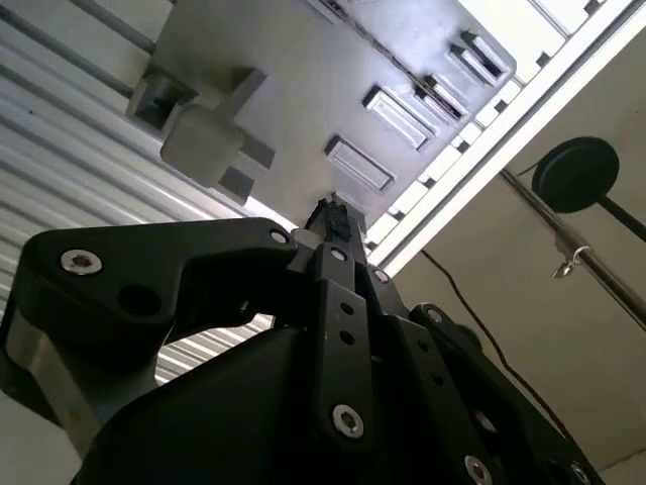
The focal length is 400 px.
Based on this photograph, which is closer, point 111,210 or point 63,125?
point 63,125

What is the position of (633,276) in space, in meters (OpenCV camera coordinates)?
(1.089, 0.121, 1.381)

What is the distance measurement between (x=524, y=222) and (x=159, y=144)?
3.985ft

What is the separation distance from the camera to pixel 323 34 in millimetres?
274

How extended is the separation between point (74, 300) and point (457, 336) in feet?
0.29

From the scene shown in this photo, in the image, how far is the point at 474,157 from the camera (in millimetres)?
330

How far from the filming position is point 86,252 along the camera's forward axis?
0.235ft

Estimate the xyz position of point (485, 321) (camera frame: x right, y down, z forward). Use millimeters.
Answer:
(613, 301, 1496)

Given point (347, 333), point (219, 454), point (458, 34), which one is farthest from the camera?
point (458, 34)

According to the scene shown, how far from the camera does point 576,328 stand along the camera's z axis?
1528 millimetres

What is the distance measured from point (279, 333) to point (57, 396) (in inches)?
1.60

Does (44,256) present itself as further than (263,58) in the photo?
No

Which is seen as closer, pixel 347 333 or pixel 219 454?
pixel 219 454

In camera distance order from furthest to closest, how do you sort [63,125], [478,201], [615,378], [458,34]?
[615,378]
[478,201]
[63,125]
[458,34]

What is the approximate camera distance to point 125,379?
6.7 cm

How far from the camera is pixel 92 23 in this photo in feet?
0.92

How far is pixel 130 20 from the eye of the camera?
0.28 m

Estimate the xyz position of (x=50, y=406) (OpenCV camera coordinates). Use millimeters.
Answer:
(-50, 30, 72)

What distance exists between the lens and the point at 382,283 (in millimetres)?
120

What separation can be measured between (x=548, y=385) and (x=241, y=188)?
1.87m

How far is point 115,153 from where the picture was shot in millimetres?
329

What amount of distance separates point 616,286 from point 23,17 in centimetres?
56.5

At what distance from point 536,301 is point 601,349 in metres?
0.43
